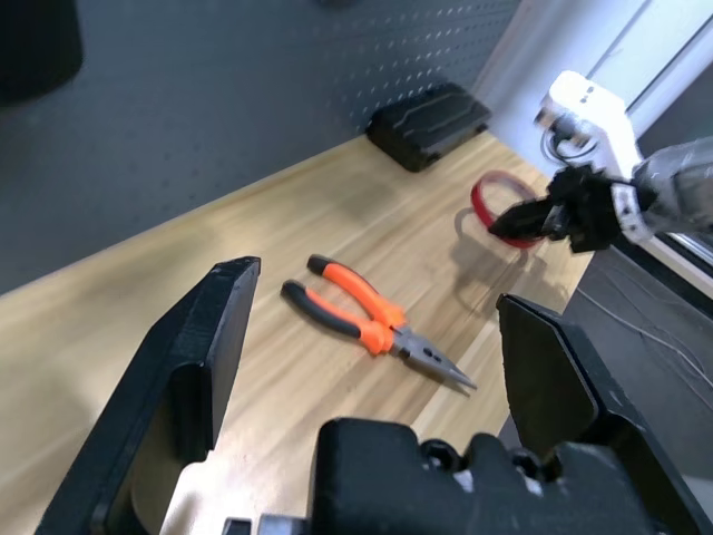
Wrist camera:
[request] Depth order question: does the surface at (41,216) come after the surface at (563,341) going away from the camera?
[reply] yes
[request] For this image, determine the depth of the surface at (116,240). Use a full sentence.
[reply] From where the picture was taken, the surface at (116,240) is about 30.0 centimeters away.
[request] What depth does the camera see the surface at (116,369) at? Use a full sentence.
[reply] Seen from the camera, the surface at (116,369) lies at a depth of 28.0 centimeters.
